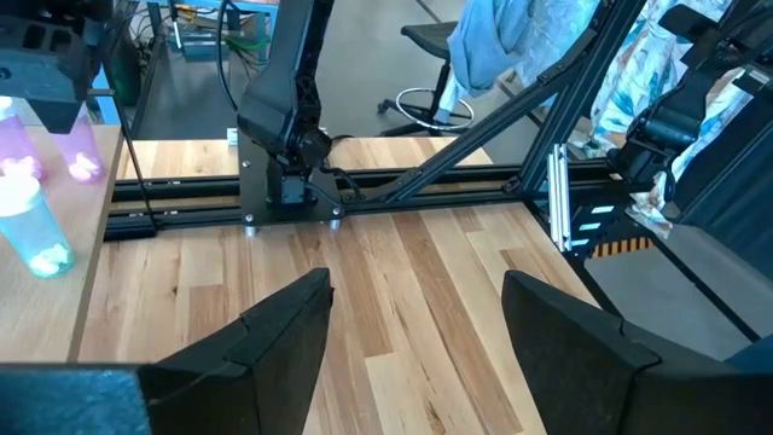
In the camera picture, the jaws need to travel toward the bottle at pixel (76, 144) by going up.
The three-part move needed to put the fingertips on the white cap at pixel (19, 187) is 21 centimetres to the left, 0 centimetres up and 11 centimetres forward.
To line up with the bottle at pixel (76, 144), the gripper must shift left.
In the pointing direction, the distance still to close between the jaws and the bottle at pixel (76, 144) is 20 centimetres.
